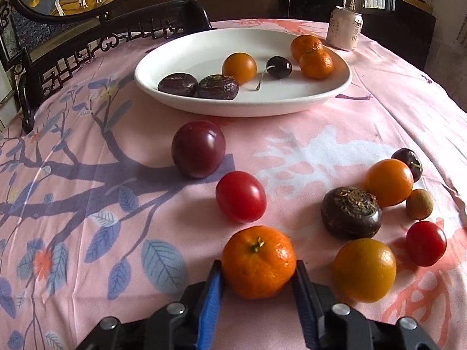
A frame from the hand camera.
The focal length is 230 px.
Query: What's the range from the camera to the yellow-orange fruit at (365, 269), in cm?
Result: Somewhere near 10 cm.
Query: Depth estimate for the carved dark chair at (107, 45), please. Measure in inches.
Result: Estimated at 11 in.
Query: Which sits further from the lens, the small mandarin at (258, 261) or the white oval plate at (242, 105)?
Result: The white oval plate.
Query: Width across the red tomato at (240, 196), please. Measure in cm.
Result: I'd put it at 3 cm.
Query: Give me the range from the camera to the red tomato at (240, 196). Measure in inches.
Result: Looks like 5 in.
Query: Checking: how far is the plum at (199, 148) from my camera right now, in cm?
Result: 14 cm.
